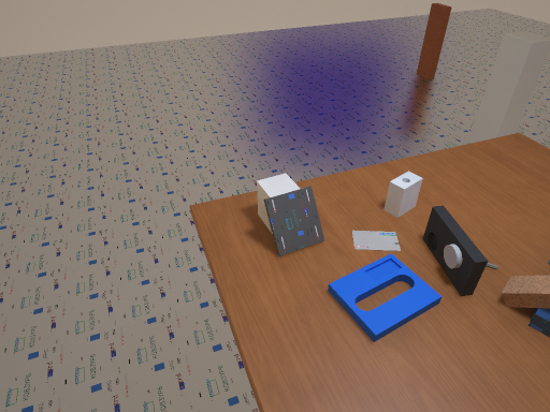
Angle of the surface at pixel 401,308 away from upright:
90°
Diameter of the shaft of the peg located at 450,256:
4.0 centimeters
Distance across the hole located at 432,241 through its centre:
3.4 centimeters
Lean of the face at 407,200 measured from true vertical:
1°
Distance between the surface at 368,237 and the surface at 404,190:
11.7 centimeters
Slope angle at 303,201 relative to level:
56°
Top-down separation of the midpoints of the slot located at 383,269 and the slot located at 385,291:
5.0 centimeters
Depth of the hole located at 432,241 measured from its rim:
1.1 centimeters
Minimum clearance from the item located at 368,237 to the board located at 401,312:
2.4 centimeters
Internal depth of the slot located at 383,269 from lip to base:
0.5 centimeters
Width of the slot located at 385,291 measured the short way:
3.2 centimeters
